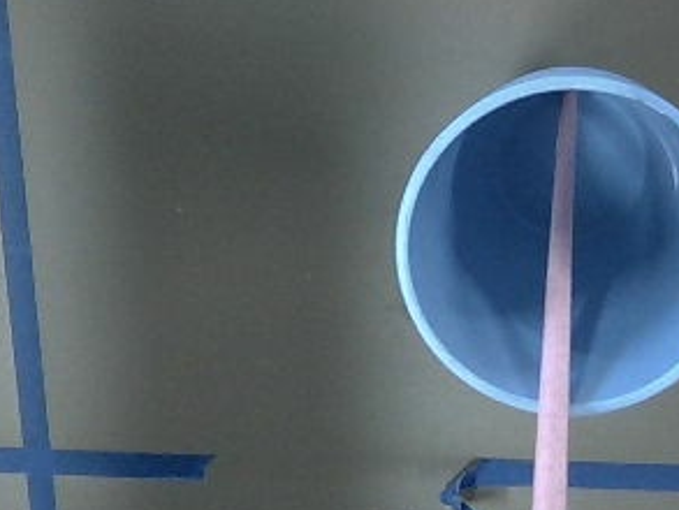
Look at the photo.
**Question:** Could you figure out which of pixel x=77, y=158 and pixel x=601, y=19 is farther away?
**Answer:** Pixel x=77, y=158

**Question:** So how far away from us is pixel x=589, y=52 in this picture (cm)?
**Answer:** About 32.5 cm

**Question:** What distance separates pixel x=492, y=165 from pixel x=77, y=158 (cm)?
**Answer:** About 13.9 cm

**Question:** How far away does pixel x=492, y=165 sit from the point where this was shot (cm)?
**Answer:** About 33.4 cm

